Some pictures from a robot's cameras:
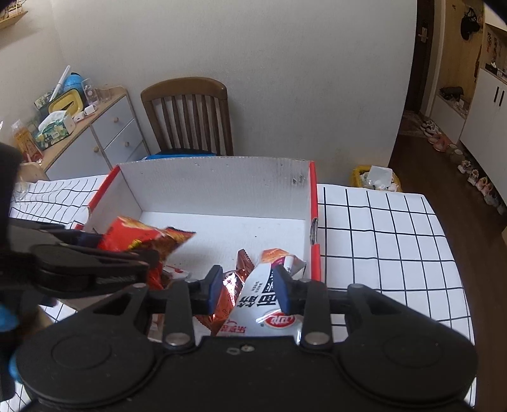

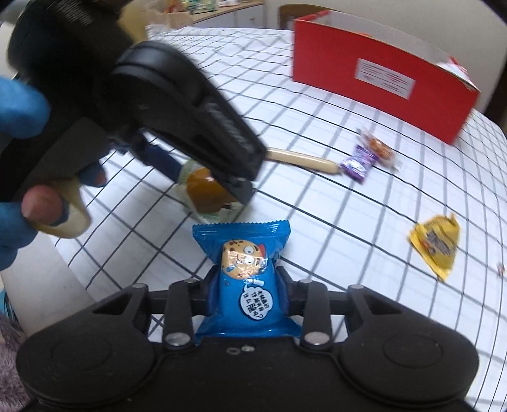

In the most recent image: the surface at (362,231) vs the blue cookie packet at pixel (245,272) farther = surface at (362,231)
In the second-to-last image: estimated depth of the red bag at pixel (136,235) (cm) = 21
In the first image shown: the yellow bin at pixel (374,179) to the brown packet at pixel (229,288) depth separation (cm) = 76
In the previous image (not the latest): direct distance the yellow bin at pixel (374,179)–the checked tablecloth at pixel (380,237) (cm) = 82
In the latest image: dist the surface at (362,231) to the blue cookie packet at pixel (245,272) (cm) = 12
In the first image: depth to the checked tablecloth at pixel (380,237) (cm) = 31
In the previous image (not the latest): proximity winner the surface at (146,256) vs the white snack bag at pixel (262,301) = white snack bag at pixel (262,301)
